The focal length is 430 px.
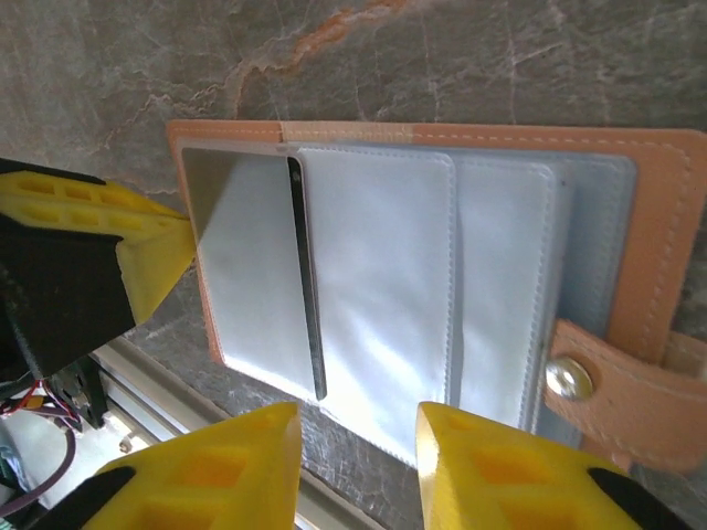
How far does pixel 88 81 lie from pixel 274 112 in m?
0.110

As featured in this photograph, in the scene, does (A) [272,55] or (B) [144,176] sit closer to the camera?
(A) [272,55]

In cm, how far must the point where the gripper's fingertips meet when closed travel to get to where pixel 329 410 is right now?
7.0

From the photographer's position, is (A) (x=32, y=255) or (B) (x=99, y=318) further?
(B) (x=99, y=318)

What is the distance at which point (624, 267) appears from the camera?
9.1 cm

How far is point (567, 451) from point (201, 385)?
201mm

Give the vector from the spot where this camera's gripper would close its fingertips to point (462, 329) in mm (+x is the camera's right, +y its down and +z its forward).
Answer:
(27, -17, 20)

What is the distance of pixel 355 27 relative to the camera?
0.352 feet

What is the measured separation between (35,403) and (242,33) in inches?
15.94

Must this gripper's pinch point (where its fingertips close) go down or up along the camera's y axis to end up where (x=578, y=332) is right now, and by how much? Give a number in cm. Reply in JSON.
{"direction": "up", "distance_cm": 1.9}

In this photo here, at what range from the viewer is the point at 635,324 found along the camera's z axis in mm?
94

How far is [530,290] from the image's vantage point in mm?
100

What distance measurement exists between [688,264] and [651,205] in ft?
0.046

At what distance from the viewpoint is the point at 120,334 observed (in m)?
0.151

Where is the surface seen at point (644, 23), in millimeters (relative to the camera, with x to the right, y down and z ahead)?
(51, -42, 76)

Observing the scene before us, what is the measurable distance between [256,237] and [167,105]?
63 millimetres

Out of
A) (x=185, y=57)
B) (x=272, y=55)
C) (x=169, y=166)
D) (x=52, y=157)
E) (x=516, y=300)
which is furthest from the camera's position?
(x=52, y=157)

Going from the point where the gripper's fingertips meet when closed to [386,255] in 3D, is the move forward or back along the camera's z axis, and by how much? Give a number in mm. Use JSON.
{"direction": "forward", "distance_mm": 27}

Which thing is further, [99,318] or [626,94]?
[99,318]

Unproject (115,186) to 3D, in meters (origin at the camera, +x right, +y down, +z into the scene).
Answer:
(-0.094, -0.029, 0.166)

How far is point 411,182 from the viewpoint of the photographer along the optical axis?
0.109 meters

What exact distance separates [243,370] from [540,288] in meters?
0.134

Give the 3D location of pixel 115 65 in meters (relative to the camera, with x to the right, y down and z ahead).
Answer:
(-0.096, -0.078, 0.170)

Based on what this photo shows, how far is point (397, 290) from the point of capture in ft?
0.399

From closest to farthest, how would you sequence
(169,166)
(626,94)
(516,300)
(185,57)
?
(626,94)
(516,300)
(185,57)
(169,166)

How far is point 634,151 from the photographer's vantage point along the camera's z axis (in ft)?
0.273

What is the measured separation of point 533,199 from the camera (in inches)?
3.70
